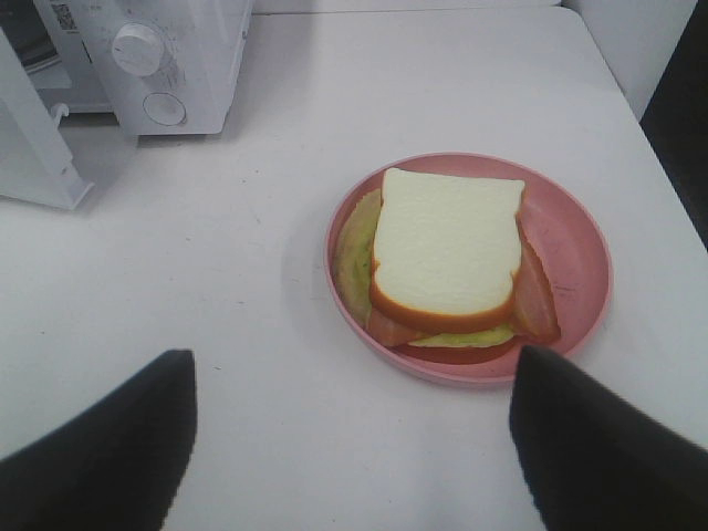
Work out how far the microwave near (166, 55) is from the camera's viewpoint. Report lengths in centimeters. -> 45.4 cm.
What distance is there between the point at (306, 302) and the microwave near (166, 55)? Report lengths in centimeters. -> Straight line: 23.3 cm.
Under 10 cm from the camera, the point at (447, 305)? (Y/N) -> N
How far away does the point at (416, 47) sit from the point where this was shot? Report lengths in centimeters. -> 63.4 cm, roughly.
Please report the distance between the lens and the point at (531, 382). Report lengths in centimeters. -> Around 11.0 cm.
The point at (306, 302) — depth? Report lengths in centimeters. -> I'd say 41.7 cm.
